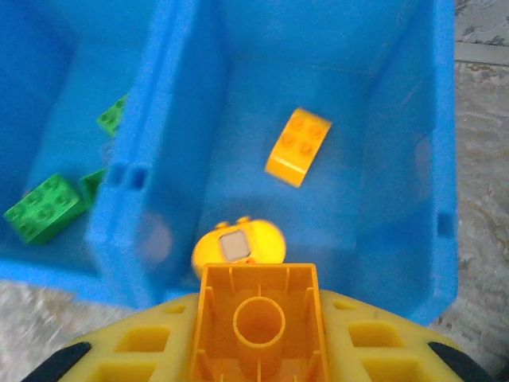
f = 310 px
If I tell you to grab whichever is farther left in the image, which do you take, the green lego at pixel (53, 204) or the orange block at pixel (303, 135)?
the green lego
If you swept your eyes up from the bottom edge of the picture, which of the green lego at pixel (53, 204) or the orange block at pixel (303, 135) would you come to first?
the green lego
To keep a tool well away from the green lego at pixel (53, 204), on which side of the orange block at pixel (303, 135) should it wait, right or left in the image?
right
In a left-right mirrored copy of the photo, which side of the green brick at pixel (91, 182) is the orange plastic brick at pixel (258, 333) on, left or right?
left
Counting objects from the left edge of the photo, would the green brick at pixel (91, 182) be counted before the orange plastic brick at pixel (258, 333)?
yes
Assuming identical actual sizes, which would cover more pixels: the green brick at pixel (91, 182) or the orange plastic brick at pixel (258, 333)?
the orange plastic brick
